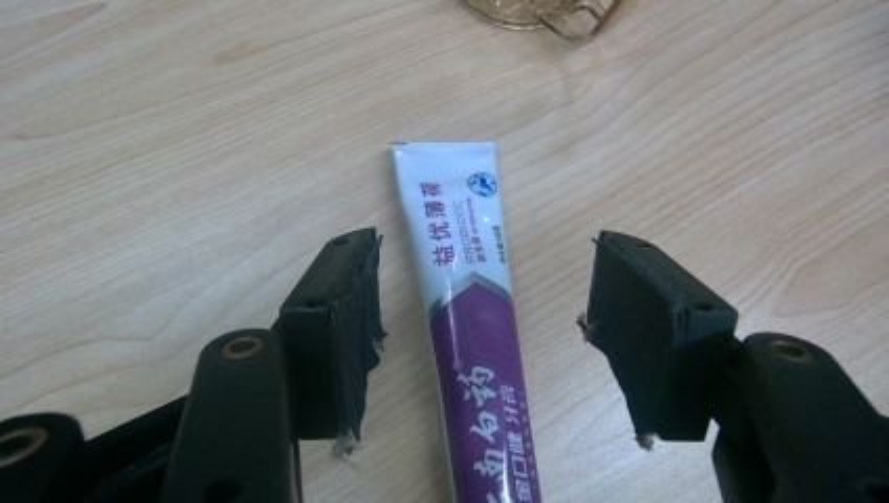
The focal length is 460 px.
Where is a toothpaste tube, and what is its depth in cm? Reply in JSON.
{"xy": [449, 183], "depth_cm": 18.7}
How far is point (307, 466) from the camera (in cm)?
16.9
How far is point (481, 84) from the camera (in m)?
0.22
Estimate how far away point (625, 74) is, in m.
0.22
